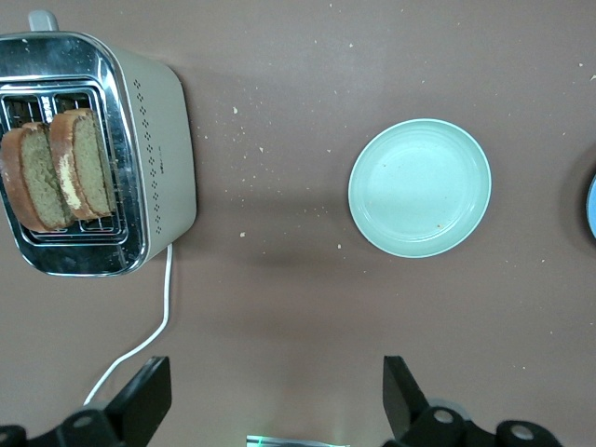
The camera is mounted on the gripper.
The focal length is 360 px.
1. Checking: how far is the blue plate at <419, 190> from the bread slice at <30, 179>?
465 millimeters.
2. How wide is the blue plate at <419, 190> from the gripper's point of view?
197 millimeters.
3. Need to know the nearer one: the toaster or the blue plate at <419, 190>.
The toaster.
